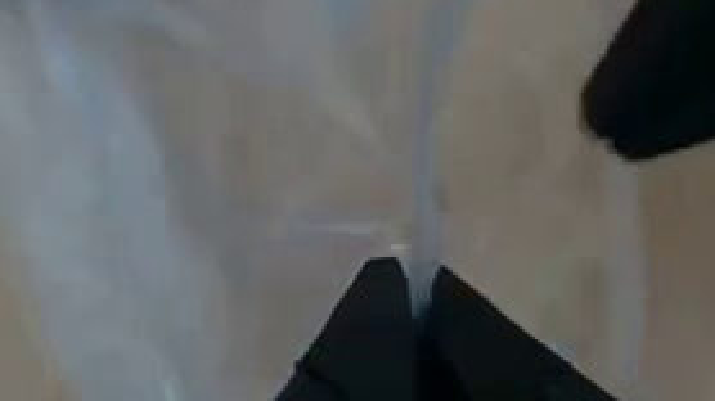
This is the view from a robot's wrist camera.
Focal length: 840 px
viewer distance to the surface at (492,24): 0.240 m
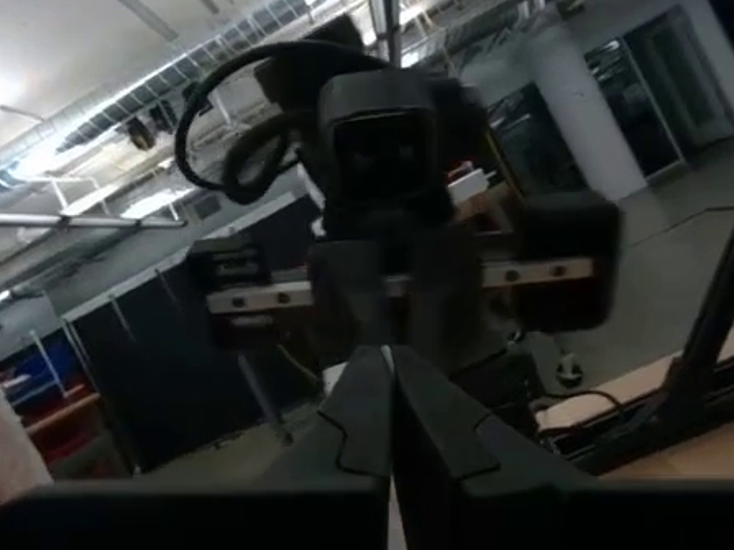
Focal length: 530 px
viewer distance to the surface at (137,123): 4.280 m
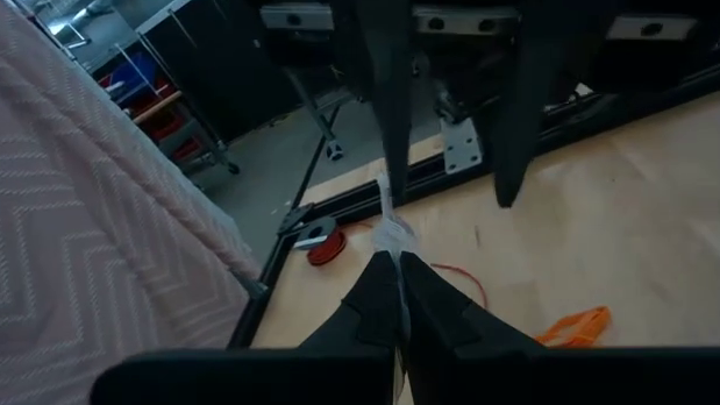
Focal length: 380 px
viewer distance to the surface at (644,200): 0.338 m
